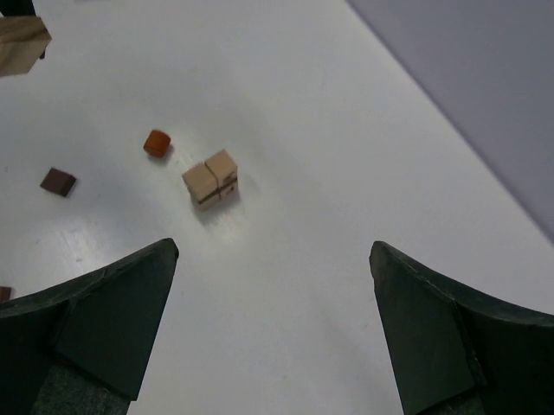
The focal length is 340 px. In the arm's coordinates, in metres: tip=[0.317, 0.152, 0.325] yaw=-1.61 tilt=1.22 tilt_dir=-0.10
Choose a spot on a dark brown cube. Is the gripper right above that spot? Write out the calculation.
Dark brown cube: at (58, 181)
Spot straight below the gripper: (247, 298)
Error right in the picture: about -0.255 m
Error up in the picture: about 0.144 m
Picture right, in the arm's axes = (cos(yaw), sin(yaw)) = (cos(-1.61), sin(-1.61)) = (-0.039, -0.999)
Picture up, in the arm's axes = (-sin(yaw), cos(yaw)) = (0.999, -0.039)
Move = error right * picture right + error up * picture up = -0.255 * (-0.039, -0.999) + 0.144 * (0.999, -0.039) = (0.154, 0.249) m
New position = tip + move = (0.317, 0.152) + (0.154, 0.249) = (0.471, 0.401) m
Length of the move = sqrt(0.154^2 + 0.249^2) = 0.293 m
Lined up (within 0.02 m)? 0.293 >= 0.02, so no
